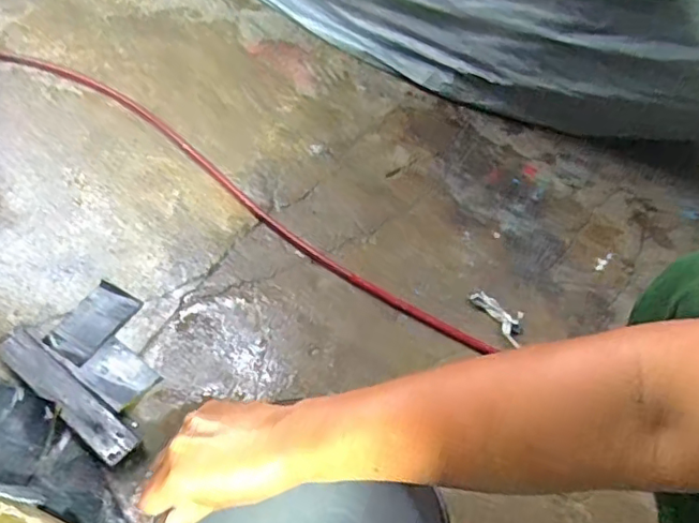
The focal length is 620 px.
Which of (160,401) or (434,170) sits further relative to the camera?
(434,170)

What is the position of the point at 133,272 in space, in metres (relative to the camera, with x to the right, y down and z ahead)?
(-0.311, 0.016, 0.894)

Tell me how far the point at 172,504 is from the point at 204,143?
2.391 ft

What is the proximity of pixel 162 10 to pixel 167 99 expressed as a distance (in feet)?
1.015

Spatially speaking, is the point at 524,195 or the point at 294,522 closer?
the point at 294,522

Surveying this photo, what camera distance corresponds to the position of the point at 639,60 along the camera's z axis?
3.080 feet

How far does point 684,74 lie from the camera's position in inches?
36.70

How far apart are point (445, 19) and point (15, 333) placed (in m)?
0.860

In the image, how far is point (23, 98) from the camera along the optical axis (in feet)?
3.632

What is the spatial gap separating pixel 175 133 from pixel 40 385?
488 mm

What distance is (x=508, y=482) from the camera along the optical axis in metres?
0.383

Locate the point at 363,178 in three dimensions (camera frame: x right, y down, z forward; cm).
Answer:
(2.4, -13.6, 101.4)

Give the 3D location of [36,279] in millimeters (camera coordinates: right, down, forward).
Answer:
(-444, 25, 883)

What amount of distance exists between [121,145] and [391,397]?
0.805 metres

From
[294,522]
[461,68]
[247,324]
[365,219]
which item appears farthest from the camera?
[461,68]

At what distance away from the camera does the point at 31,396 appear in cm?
76.3

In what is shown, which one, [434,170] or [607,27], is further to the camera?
[434,170]

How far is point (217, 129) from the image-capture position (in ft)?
3.582

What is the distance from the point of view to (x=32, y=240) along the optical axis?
3.025ft

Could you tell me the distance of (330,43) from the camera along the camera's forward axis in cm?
129.1

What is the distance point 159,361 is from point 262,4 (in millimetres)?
880

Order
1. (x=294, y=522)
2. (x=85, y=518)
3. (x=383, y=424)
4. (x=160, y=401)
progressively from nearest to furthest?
1. (x=383, y=424)
2. (x=294, y=522)
3. (x=85, y=518)
4. (x=160, y=401)

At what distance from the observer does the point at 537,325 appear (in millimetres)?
886
